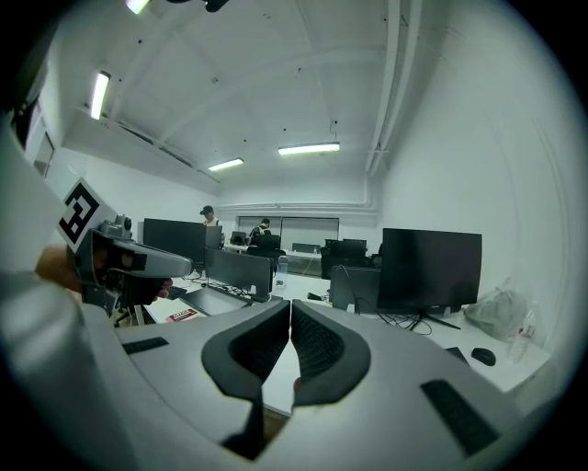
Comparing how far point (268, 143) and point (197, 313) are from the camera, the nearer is point (197, 313).
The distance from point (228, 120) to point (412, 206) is 362 centimeters.
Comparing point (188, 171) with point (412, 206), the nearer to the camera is point (412, 206).
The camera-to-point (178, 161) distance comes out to 316 centimeters.
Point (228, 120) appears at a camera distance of 223 centimeters.
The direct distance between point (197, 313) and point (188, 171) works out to 477 centimeters.
